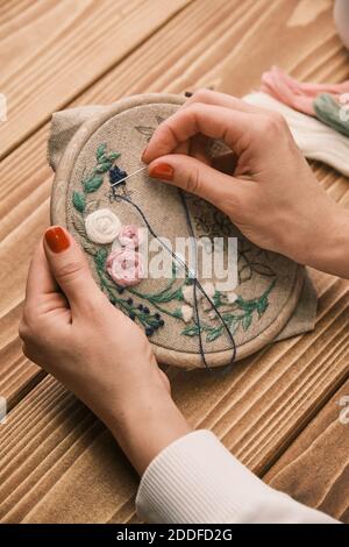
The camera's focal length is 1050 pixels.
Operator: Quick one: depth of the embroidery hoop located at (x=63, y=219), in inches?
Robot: 23.1 in
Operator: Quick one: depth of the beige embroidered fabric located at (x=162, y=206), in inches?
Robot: 24.0 in
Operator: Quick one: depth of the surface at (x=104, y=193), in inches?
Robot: 23.5 in
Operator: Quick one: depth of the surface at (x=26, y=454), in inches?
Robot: 23.5 in
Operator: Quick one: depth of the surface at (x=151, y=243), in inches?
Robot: 23.8 in
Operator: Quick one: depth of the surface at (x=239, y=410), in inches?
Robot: 24.0 in
